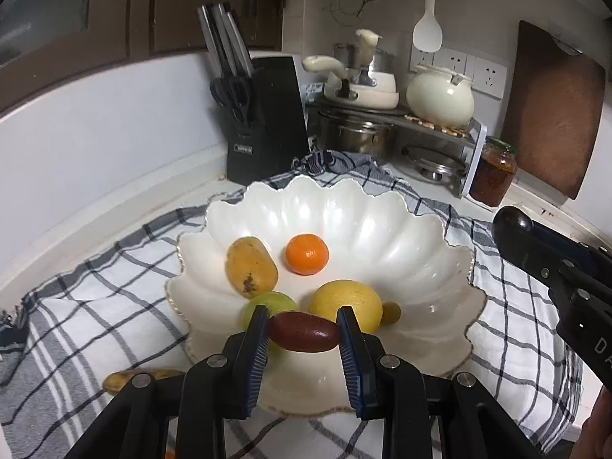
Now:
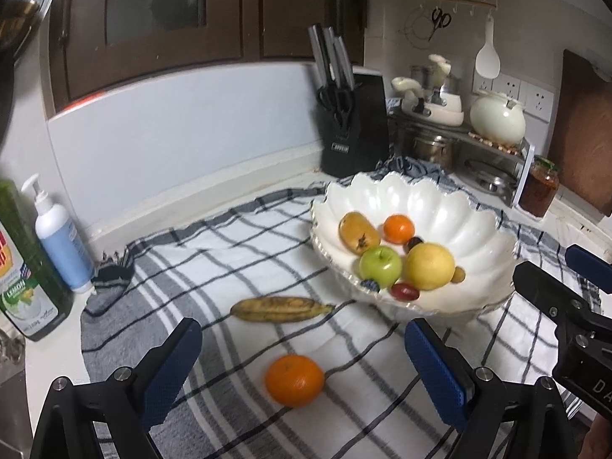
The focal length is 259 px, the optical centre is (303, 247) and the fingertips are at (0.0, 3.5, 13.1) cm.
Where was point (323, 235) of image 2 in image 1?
[198, 278]
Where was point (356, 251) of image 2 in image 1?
[246, 296]
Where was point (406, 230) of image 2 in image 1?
[314, 256]
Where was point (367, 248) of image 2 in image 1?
[257, 292]
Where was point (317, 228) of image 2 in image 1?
[182, 275]
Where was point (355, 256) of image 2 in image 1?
[246, 302]
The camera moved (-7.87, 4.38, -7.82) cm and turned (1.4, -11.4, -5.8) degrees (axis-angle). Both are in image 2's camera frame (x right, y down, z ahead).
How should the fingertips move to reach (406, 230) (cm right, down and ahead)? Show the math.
Match in image 1: (314, 256)
Lens distortion: too large to triangulate
Depth ≈ 33.6 cm
Right of the camera ≈ 14.2 cm
Down from the camera ≈ -2.5 cm
From the fingertips = (right, down, depth) - fingertips = (14.2, -2.5, 33.6) - (0.0, 3.5, 13.1) = (14.2, -6.0, 20.5) cm
Between the fingers? no
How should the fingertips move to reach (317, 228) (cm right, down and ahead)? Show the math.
Match in image 1: (182, 275)
Lens distortion: too large to triangulate
Depth ≈ 30.1 cm
Right of the camera = (x - centre x) × depth / focal length = (317 - 303) × 30.1 / 259 = 1.6 cm
Down from the camera = (y - centre y) × depth / focal length = (228 - 247) × 30.1 / 259 = -2.2 cm
From the fingertips = (right, down, depth) - fingertips = (1.6, -2.2, 30.1) - (0.0, 3.5, 13.1) = (1.6, -5.7, 17.0) cm
Between the fingers? no
